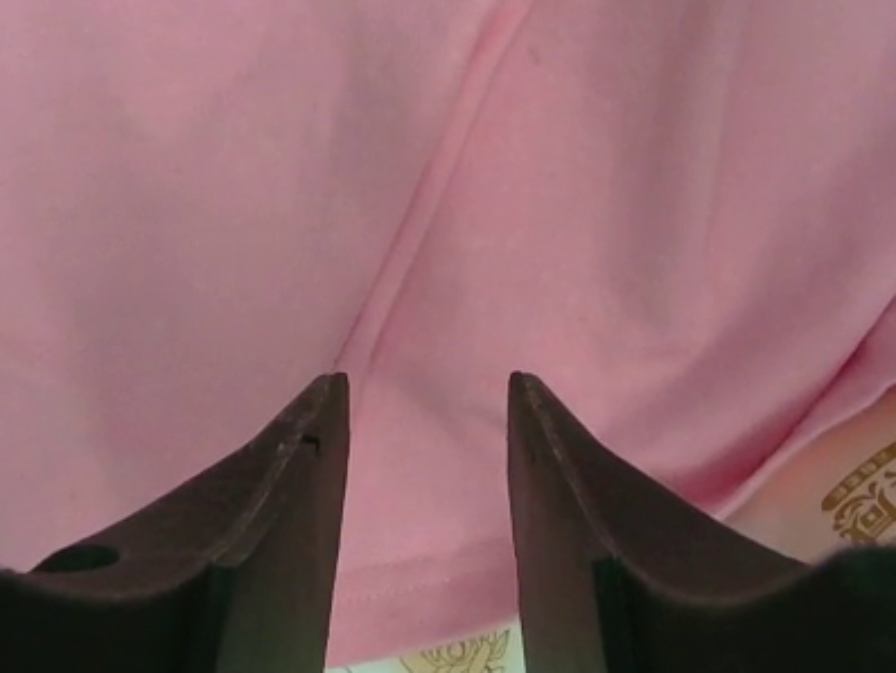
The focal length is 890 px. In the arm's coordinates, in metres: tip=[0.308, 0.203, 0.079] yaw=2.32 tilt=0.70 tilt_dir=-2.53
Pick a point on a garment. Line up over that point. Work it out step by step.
Garment: pixel (687, 75)
Going straight down, the gripper lands at: (399, 310)
Gap right in the image ~ 0.068 m
Gap up in the image ~ 0.056 m
Image right, in the arm's axes = (cos(yaw), sin(yaw)) = (cos(2.32), sin(2.32)) = (-0.681, 0.732)
Image up, in the arm's axes = (-sin(yaw), cos(yaw)) = (-0.732, -0.681)
Move = gap right * image right + gap up * image up = 0.068 * (-0.681, 0.732) + 0.056 * (-0.732, -0.681) = (-0.087, 0.012) m
New position = tip + move = (0.308, 0.203) + (-0.087, 0.012) = (0.221, 0.215) m
Length of the move = sqrt((-0.087)**2 + 0.012**2) = 0.088 m
Already lined up (within 0.02 m)? 0.088 >= 0.02, so no
